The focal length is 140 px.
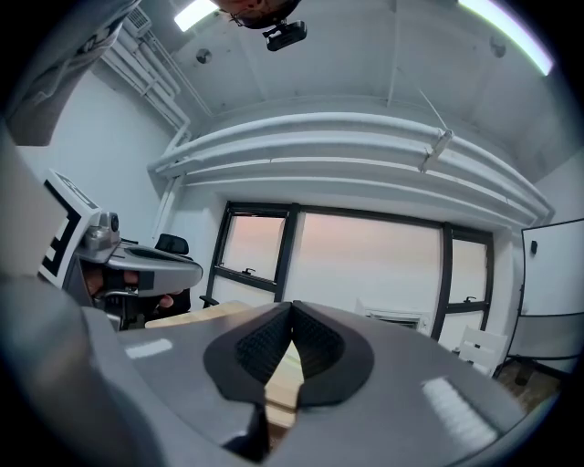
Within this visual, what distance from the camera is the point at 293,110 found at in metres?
1.33

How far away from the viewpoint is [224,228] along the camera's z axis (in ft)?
5.26

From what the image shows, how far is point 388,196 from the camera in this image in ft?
3.18

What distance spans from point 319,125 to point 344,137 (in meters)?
0.23

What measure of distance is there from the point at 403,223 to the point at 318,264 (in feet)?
3.25

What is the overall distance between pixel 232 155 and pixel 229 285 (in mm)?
1369

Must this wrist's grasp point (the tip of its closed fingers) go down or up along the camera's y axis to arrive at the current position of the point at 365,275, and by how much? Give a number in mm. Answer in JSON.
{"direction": "down", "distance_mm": 350}

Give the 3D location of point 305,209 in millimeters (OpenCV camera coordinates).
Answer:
(135, -246, 1428)

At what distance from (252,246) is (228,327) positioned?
1529 millimetres

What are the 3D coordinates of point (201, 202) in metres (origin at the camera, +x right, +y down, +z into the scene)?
(-1.104, -0.360, 1.463)

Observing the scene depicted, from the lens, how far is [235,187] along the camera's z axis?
1.38m

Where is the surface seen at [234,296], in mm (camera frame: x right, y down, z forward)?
(-663, 731, 1406)

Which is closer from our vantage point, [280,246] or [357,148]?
[357,148]

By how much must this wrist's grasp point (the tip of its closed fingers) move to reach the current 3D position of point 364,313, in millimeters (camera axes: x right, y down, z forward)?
(384, 370, 503)

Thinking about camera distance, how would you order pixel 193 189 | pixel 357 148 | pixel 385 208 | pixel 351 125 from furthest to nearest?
1. pixel 193 189
2. pixel 385 208
3. pixel 357 148
4. pixel 351 125

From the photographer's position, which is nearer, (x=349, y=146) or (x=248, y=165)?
(x=349, y=146)

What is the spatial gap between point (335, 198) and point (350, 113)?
0.67 meters

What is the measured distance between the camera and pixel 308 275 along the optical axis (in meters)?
1.31

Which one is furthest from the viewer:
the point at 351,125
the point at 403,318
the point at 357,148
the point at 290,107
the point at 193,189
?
the point at 193,189

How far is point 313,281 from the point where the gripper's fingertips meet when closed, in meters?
1.27

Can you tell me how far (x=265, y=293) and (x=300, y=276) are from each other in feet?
1.34

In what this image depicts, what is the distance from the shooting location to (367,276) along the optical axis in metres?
1.18

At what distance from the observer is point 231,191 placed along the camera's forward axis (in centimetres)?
139.8

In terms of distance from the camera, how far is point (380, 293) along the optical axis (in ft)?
3.62

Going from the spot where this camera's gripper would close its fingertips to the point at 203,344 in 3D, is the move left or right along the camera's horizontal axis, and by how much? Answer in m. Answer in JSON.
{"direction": "left", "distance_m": 0.032}

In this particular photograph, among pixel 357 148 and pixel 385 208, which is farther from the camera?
pixel 385 208

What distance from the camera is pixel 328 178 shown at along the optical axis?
1.14 meters
